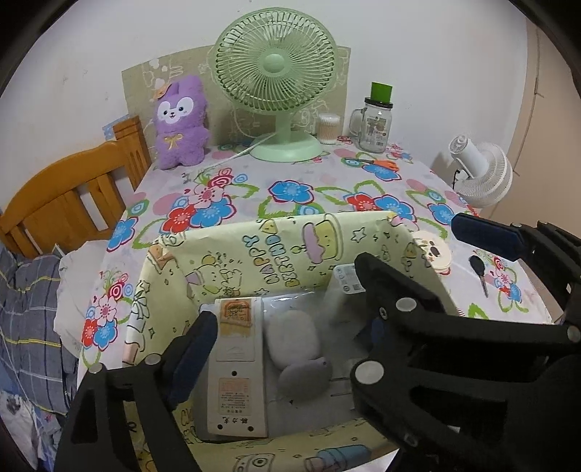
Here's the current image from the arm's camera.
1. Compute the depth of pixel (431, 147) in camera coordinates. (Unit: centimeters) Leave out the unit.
66.9
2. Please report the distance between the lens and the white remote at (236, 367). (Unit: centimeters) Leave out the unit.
14.8
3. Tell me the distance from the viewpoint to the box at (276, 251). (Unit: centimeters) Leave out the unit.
17.0
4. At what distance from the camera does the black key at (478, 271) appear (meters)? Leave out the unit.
0.246
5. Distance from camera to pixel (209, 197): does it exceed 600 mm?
no
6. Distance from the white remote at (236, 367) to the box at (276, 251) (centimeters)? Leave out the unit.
9.4
